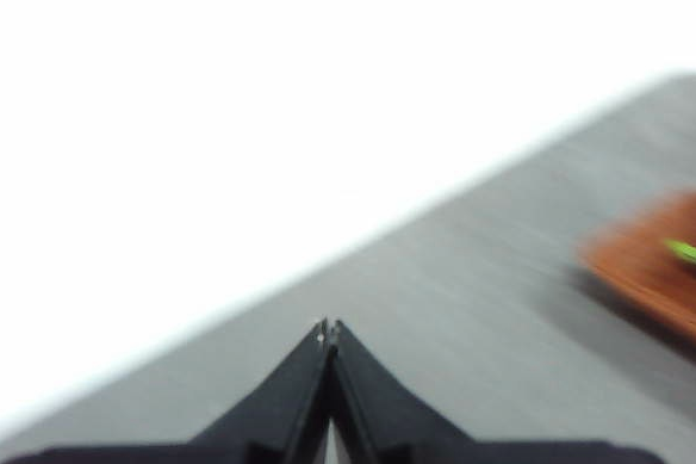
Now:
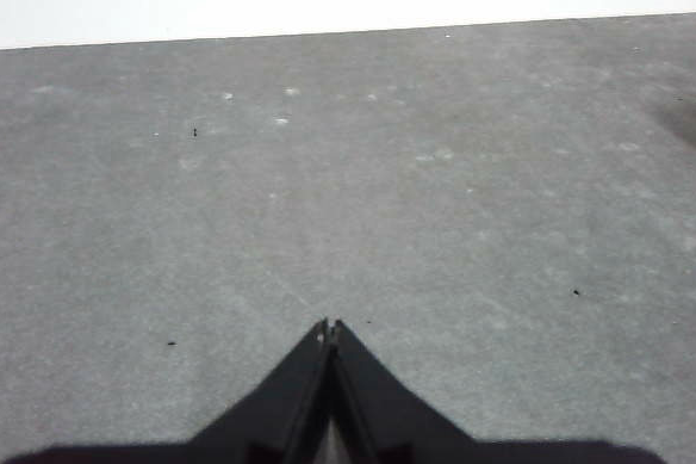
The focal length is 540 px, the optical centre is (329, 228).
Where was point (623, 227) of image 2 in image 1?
hidden
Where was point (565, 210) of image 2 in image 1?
hidden
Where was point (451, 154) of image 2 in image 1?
hidden
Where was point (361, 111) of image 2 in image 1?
hidden
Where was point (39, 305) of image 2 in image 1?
out of view
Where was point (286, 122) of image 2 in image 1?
hidden
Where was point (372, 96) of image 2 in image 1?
hidden
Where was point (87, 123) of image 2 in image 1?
out of view
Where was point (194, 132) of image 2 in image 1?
out of view
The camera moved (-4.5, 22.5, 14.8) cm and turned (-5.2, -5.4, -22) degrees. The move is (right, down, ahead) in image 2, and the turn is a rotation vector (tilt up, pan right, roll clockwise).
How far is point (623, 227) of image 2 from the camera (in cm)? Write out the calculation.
In image 1: hidden, so can't triangulate
Estimated depth ≈ 35.2 cm
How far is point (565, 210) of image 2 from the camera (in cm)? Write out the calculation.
In image 1: hidden, so can't triangulate
Estimated depth ≈ 36.8 cm
